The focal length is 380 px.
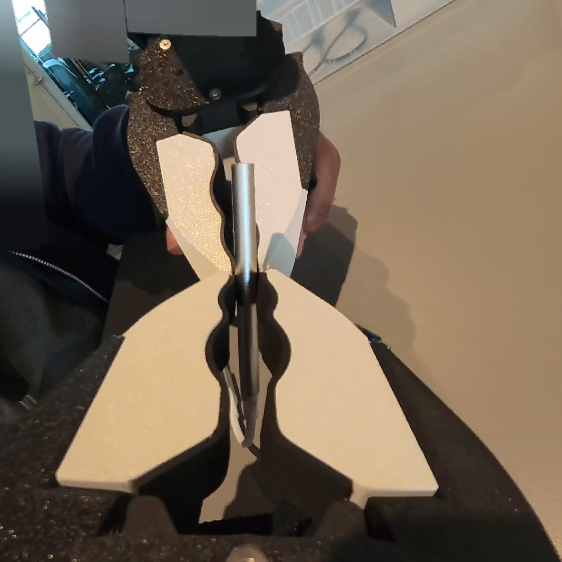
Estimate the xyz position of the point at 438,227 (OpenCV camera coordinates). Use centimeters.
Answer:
(8.7, -2.9, 23.2)

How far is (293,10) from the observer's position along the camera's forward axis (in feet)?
1.334

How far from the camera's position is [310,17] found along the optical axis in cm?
41.4

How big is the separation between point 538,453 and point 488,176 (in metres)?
0.159

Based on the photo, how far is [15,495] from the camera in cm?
5.5

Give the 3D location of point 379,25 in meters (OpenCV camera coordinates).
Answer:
(0.098, -0.266, 0.432)

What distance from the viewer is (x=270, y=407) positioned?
3.02 inches

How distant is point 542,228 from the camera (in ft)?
0.660

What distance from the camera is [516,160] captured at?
239 millimetres

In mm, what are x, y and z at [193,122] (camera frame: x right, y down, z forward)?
(-43, -75, 184)

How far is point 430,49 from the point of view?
38.4 centimetres

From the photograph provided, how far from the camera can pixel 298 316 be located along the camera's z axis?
0.345ft

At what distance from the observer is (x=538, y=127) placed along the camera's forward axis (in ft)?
0.817
